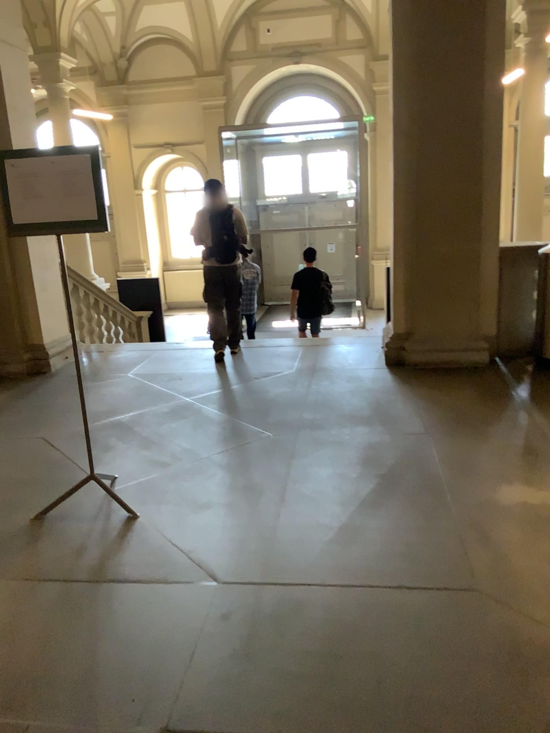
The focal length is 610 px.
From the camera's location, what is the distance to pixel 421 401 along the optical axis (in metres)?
4.58

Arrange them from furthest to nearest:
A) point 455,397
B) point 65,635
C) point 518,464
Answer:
point 455,397
point 518,464
point 65,635

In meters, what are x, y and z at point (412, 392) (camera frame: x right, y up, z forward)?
(1.10, -0.27, 4.79)

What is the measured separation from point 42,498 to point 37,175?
1.72 m

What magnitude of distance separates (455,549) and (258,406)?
89.1 inches

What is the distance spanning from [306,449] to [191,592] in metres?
1.50

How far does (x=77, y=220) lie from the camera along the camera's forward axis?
294 centimetres

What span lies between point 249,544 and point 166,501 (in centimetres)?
66

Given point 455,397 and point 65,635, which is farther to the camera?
point 455,397

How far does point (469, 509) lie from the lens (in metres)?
2.94

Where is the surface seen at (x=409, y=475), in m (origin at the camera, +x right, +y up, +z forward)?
(0.75, -0.64, 3.34)

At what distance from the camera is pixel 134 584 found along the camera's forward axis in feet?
8.26

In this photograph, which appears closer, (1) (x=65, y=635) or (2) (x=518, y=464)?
(1) (x=65, y=635)

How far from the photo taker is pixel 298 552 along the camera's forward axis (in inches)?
104

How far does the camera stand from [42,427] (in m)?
4.39

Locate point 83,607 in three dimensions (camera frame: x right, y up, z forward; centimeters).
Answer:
(-75, -98, 239)

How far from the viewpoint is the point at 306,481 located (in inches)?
132

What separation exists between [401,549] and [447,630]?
1.71ft

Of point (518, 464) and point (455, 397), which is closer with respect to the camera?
point (518, 464)

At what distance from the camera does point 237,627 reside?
221 centimetres

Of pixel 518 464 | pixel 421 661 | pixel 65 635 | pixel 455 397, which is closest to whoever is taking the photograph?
pixel 421 661

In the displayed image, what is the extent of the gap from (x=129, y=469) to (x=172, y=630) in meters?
1.53

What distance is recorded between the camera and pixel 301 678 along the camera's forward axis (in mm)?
1948
